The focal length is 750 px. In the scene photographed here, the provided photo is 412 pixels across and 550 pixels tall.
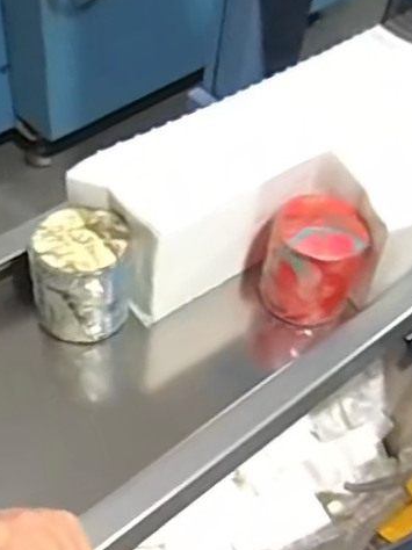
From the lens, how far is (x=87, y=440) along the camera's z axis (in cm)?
105.6

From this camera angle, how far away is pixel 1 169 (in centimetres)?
225.9

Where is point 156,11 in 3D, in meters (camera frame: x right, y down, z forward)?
(-0.128, -0.639, 1.946)

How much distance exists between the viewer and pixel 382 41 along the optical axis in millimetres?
854

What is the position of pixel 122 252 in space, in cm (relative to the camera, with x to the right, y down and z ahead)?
(-7.2, -1.8, 64.4)

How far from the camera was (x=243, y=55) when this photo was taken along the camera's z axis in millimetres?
1079

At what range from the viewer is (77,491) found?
1.05 meters

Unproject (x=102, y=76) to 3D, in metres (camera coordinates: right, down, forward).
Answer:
(-0.264, -0.492, 1.954)

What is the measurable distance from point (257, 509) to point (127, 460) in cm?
21.6

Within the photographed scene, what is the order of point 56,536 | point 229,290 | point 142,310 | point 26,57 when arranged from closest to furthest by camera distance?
point 56,536
point 142,310
point 229,290
point 26,57

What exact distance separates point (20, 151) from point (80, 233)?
66.39 inches

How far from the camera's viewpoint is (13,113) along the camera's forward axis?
2.01 m

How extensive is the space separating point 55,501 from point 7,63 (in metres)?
1.24

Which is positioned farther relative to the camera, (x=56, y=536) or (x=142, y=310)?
(x=142, y=310)

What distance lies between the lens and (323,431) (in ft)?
3.33

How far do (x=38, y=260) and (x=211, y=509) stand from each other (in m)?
0.48

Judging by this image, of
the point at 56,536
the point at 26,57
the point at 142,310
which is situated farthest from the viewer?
the point at 26,57

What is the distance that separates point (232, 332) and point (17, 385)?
1.241ft

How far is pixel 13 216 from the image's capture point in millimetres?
1876

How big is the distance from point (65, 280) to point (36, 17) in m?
1.31

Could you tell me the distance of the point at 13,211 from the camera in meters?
1.87

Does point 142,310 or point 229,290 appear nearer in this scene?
point 142,310
